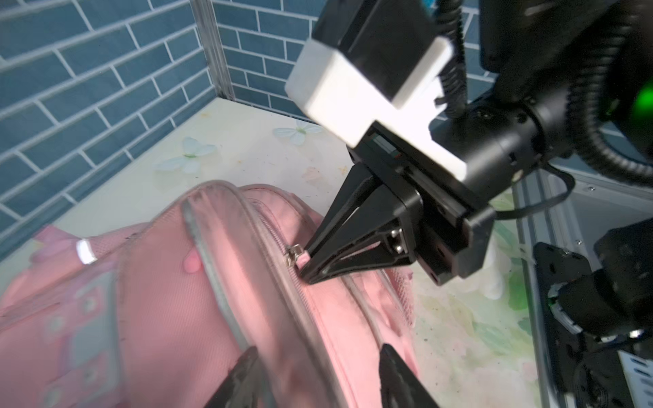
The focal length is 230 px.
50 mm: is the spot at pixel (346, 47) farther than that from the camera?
yes

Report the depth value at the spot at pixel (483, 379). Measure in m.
roughly 0.263 m

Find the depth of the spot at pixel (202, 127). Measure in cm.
roughly 50.9 cm

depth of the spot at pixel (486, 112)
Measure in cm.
roughly 12.6 cm

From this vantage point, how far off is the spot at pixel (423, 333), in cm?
roughly 28.7 cm

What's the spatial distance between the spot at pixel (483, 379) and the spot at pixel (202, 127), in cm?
roughly 62.9 cm

